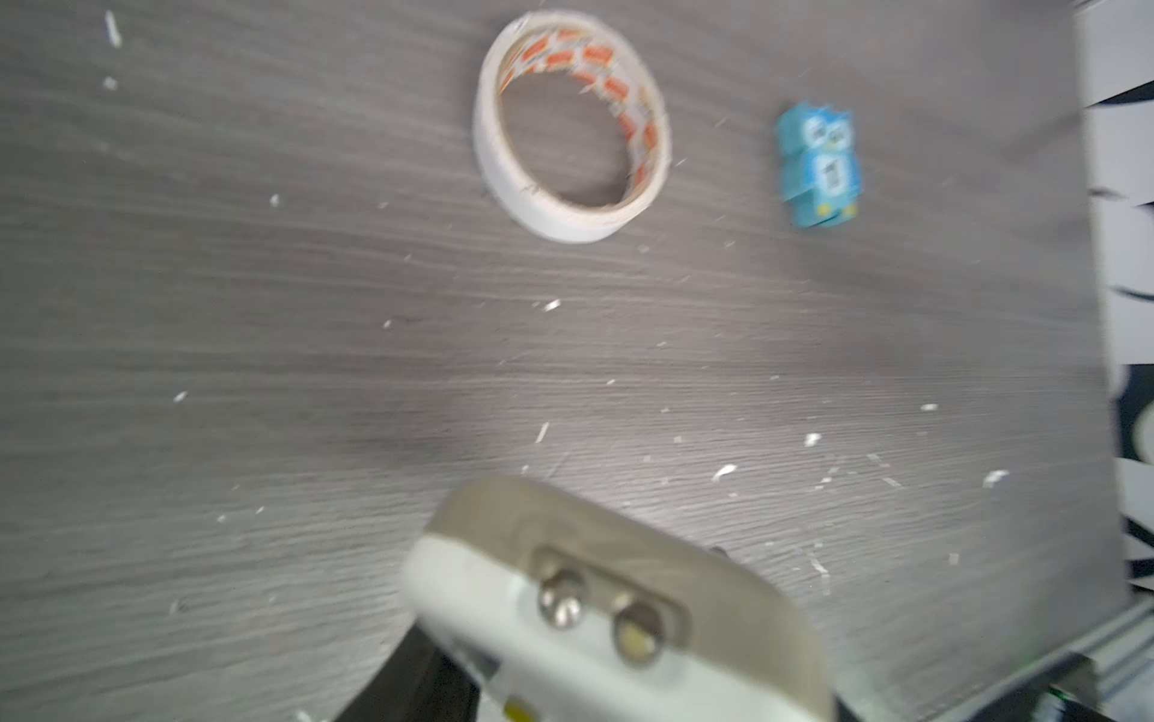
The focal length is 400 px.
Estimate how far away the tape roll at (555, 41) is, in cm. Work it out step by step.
Actual span ≈ 9.5 cm
Edge pixels: (485, 179), (647, 69)
Span in pixels = √((647 - 485)² + (179 - 69)²) = 196 px
Distance = focal length × actual span / span in pixels = 400 × 9.5 / 196 = 19.4 cm
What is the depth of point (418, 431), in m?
0.170
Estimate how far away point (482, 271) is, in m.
0.185
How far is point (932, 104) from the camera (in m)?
0.352
